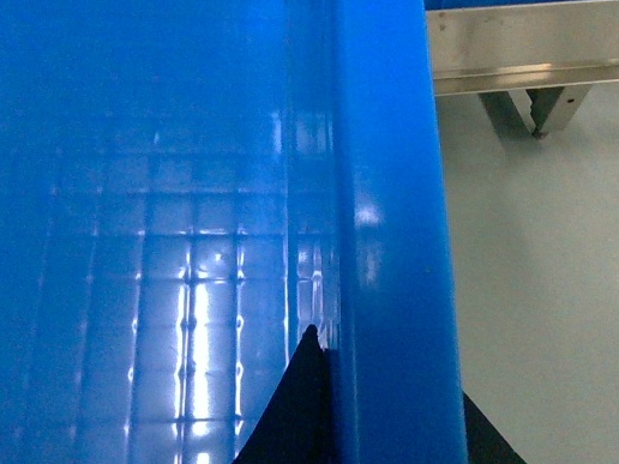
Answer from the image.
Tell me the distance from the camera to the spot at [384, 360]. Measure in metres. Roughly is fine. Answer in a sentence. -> I'd estimate 0.07 m.
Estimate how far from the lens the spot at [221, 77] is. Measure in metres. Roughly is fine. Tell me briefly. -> 0.25 m or so.
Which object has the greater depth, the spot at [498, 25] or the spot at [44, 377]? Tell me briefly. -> the spot at [498, 25]
